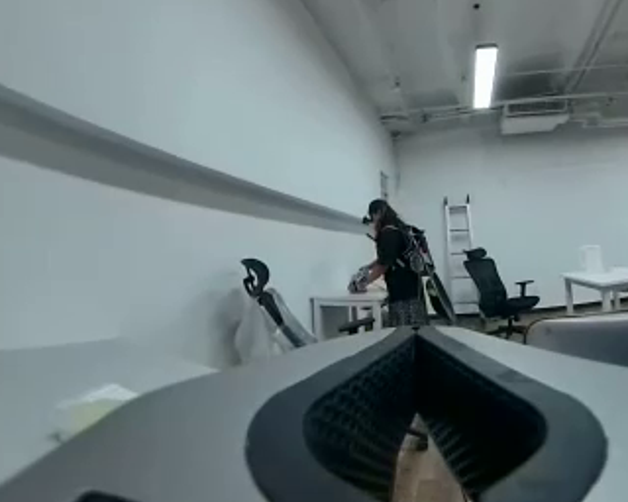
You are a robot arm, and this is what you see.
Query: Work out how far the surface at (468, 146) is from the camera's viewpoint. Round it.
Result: 3.9 metres
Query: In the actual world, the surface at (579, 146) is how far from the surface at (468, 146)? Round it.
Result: 1.8 metres
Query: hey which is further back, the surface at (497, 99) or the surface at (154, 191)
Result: the surface at (497, 99)
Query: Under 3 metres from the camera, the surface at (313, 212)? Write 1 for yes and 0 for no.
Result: 1
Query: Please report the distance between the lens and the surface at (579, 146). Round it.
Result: 3.0 metres
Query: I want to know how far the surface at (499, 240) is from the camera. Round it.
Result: 3.7 metres
